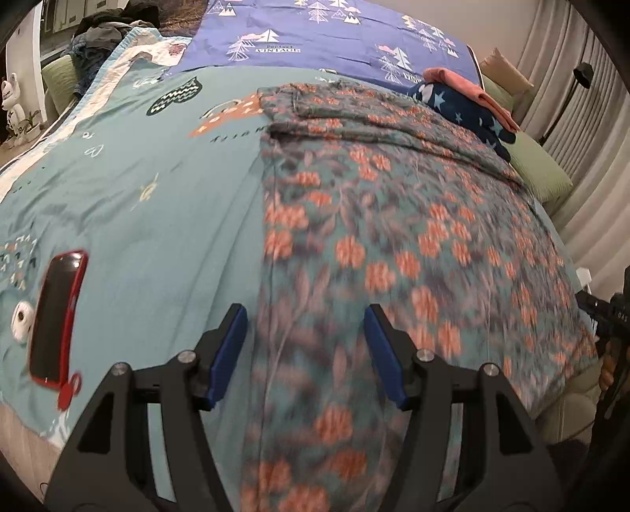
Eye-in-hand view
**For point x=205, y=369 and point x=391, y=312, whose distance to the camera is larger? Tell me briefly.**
Looks like point x=391, y=312.

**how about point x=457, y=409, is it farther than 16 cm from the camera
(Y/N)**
N

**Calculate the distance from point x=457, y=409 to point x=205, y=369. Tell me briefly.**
Looks like 12.9 cm.

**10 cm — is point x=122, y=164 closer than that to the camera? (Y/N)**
N

